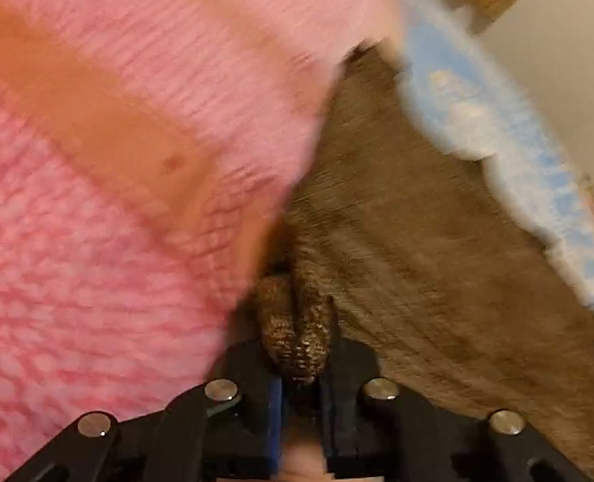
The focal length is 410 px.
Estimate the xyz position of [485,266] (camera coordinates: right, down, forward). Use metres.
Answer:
(0.112, 0.017, 0.228)

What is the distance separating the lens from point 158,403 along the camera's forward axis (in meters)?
0.10

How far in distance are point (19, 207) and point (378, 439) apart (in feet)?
0.33

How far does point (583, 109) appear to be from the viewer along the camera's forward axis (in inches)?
73.23

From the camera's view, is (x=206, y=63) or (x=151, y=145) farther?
(x=206, y=63)

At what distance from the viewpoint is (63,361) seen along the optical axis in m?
0.08

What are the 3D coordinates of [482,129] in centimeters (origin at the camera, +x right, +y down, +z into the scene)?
(23.7, -13.8, 47.0)

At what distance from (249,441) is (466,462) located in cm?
4.2

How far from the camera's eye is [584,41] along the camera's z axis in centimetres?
159.8

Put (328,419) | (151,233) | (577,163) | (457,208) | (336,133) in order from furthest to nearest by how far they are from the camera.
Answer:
(577,163), (457,208), (336,133), (151,233), (328,419)

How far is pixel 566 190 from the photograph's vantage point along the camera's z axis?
2.560ft

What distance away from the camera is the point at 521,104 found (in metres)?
1.01

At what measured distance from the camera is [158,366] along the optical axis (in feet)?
0.33

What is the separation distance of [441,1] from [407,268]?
6.811 ft

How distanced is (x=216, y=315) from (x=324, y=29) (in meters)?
0.24

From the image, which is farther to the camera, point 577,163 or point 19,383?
point 577,163

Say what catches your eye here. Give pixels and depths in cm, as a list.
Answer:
- brown knit garment (455, 271): 20.4 cm

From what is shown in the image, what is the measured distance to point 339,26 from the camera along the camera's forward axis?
0.30m
